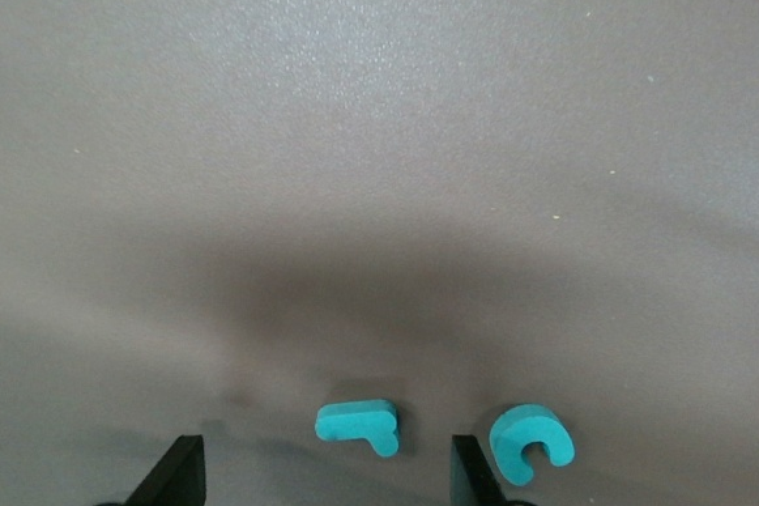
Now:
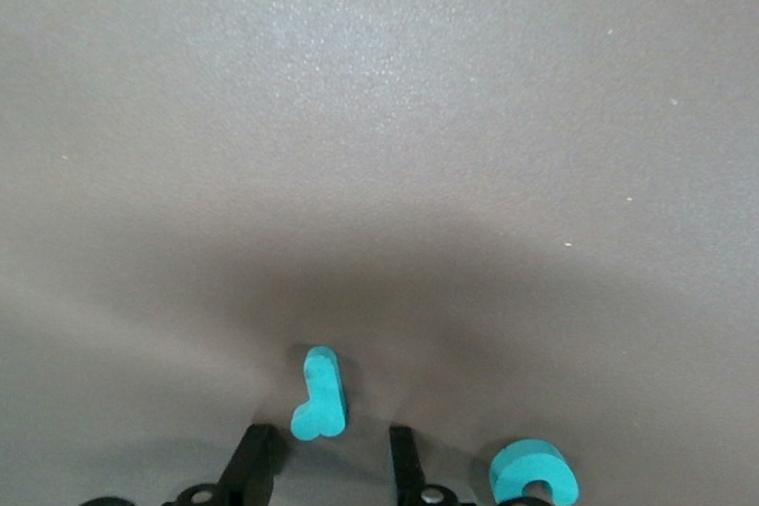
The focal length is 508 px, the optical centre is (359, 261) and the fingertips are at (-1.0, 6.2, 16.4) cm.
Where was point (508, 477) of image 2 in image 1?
[508, 439]
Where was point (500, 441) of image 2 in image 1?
[500, 407]
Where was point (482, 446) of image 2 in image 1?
[482, 412]
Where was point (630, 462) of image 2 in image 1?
[622, 421]
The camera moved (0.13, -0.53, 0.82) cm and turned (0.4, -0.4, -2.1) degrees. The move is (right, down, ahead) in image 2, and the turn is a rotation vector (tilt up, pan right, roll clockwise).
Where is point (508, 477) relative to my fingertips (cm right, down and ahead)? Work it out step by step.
In image 1: (508, 439)
Lens distortion: small
Without the rotation = (508, 439) rotated by (-0.4, 0.4, 2.1) degrees = (506, 449)
Disparity in y = 449 - 477 = -28 px
Pixels from centre = 449 - 261 = 188 px
Depth = (focal length · move down - pixels from centre · move ahead) / disparity = (508 · (-0.53) - 188 · 0.82) / (-28) = (-269.24 - 154.16) / (-28) = -423.4 / (-28) = 15.1 cm
Right of the camera = (x - centre x) · depth / focal length = (508 - 359) · 15.1 / 508 = 4.4 cm
Down from the camera = (y - centre y) · depth / focal length = (477 - 261) · 15.1 / 508 = 6.4 cm
Offset = (right, down, depth) - fingertips = (4.4, 6.4, 15.1) - (-1.0, 6.2, 16.4) = (5.4, 0.2, -1.3) cm
Between the fingers? no
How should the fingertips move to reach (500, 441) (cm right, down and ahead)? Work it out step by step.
In image 1: (500, 407)
Lens distortion: small
Without the rotation = (500, 407) rotated by (-0.4, 0.4, 2.1) degrees = (499, 416)
Disparity in y = 416 - 441 = -25 px
Pixels from centre = 416 - 261 = 155 px
Depth = (focal length · move down - pixels from centre · move ahead) / disparity = (508 · (-0.53) - 155 · 0.82) / (-25) = (-269.24 - 127.1) / (-25) = -396.34 / (-25) = 15.9 cm
Right of the camera = (x - centre x) · depth / focal length = (500 - 359) · 15.9 / 508 = 4.4 cm
Down from the camera = (y - centre y) · depth / focal length = (441 - 261) · 15.9 / 508 = 5.6 cm
Offset = (right, down, depth) - fingertips = (4.4, 5.6, 15.9) - (-1.0, 6.2, 16.4) = (5.4, -0.6, -0.5) cm
Between the fingers? no
